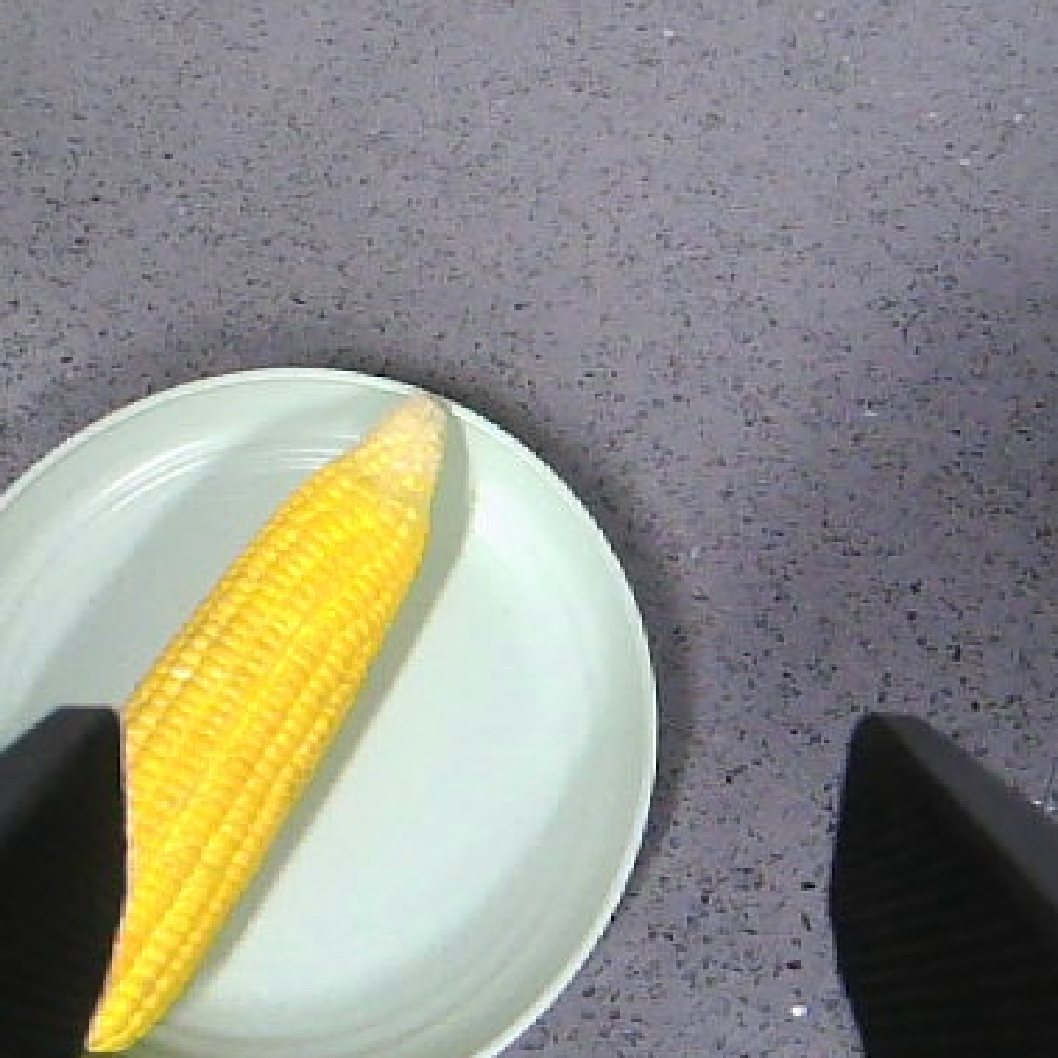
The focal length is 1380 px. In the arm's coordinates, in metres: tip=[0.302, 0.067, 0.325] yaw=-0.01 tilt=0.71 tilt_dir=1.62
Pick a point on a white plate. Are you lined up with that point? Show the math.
White plate: pixel (445, 875)
Going straight down, the gripper lands at: (511, 912)
Error right in the image ≈ -0.017 m
Error up in the image ≈ 0.009 m
Image right, in the arm's axes = (cos(yaw), sin(yaw)) = (cos(-0.01), sin(-0.01)) = (1.000, -0.010)
Image up, in the arm's axes = (-sin(yaw), cos(yaw)) = (0.010, 1.000)
Move = error right · image right + error up · image up = -0.017 · (1.000, -0.010) + 0.009 · (0.010, 1.000) = (-0.017, 0.009) m
Target = tip + move = (0.302, 0.067) + (-0.017, 0.009) = (0.285, 0.076) m
Length of the move = √((-0.017)² + 0.009²) = 0.019 m
Lined up (within 0.02 m)? 0.019 < 0.02, so yes
